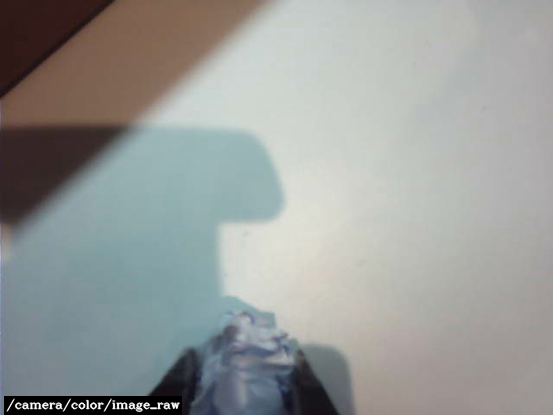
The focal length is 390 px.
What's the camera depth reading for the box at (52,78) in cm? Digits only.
10.5
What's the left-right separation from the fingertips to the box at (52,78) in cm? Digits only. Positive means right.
-5.3
